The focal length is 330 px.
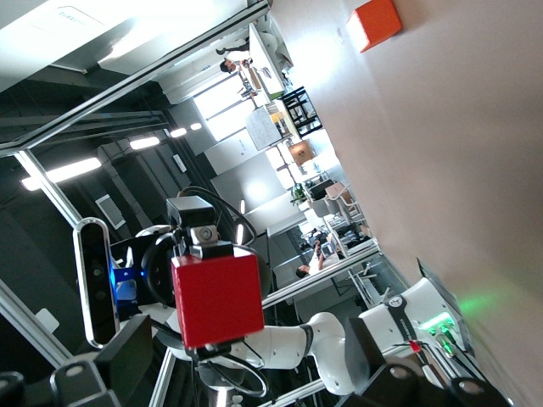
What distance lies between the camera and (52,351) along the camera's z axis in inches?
43.60

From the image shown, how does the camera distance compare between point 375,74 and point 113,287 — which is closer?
point 113,287

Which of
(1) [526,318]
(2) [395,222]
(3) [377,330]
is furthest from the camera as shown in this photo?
(2) [395,222]

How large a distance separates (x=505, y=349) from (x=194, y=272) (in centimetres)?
69.8

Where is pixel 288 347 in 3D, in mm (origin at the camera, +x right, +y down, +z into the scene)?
(38, 372, 854)

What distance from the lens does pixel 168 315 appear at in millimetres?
357

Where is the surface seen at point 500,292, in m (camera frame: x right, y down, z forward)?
(0.378, 0.147, 0.543)

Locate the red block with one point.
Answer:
(217, 297)

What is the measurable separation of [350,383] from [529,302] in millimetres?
465

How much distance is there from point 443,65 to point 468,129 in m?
0.085

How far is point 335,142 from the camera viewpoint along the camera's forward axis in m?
1.338

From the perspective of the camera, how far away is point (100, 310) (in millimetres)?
315

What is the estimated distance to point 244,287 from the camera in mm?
251

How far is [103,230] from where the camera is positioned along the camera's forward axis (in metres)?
0.330

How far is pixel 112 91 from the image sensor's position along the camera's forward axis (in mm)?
1305

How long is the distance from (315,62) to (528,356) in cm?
88.4

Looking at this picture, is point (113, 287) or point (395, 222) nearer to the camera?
point (113, 287)

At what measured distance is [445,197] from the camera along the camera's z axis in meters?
0.575
